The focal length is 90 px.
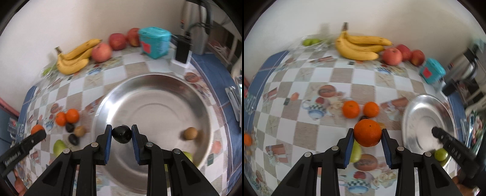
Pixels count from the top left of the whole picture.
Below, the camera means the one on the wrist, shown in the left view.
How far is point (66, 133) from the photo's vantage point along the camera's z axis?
0.211 meters

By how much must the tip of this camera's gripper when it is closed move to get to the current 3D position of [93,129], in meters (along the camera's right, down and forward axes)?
(-0.052, 0.012, 0.032)

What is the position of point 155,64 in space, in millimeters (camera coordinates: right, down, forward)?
(102, -112, 239)

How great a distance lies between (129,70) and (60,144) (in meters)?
0.264

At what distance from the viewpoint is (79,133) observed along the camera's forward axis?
18.2 centimetres

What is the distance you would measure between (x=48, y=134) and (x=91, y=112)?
18.6cm

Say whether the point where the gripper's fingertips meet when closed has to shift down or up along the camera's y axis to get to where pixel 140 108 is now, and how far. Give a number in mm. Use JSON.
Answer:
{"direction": "up", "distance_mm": 25}

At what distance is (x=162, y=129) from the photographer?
0.528ft

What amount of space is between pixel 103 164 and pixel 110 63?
0.287 m

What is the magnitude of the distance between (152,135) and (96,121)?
11.0 cm

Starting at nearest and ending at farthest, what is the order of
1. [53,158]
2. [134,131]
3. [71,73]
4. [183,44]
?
[134,131] < [183,44] < [53,158] < [71,73]

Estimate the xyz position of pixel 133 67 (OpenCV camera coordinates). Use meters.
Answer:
(0.038, -0.104, 0.251)

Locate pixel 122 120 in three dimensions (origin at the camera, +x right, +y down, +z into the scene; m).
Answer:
(0.003, 0.035, 0.189)

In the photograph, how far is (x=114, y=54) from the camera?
309 millimetres

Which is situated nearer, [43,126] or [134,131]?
[134,131]

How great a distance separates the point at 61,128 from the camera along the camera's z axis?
0.731 feet

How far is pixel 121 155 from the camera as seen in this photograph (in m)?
0.156

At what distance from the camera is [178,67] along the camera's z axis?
0.194 meters

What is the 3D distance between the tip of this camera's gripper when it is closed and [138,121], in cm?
6.2

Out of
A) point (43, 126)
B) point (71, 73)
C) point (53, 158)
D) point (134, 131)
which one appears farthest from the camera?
point (71, 73)

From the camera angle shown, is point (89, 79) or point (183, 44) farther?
point (89, 79)

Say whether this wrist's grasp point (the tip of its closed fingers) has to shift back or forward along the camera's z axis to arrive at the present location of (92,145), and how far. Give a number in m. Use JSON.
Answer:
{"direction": "back", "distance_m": 0.057}

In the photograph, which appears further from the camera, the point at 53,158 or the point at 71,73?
the point at 71,73

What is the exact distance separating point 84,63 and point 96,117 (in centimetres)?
22.9

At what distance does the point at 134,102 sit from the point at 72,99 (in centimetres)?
18.4

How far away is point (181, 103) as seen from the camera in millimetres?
168

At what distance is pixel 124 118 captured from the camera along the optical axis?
190 millimetres
